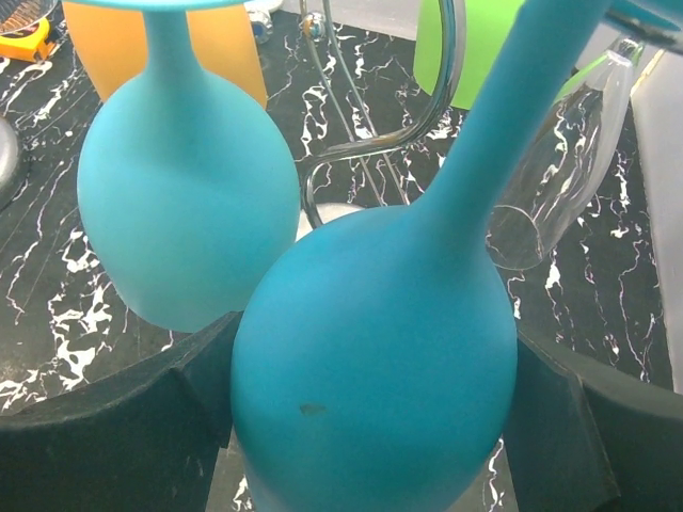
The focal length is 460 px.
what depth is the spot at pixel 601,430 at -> Around 2.7 inches.
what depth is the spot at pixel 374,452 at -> Around 3.5 inches.
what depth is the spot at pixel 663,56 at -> Around 20.6 inches.
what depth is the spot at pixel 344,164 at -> Around 18.7 inches.
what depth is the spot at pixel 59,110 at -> Around 18.9 inches.
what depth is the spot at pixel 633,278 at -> Around 17.1 inches.
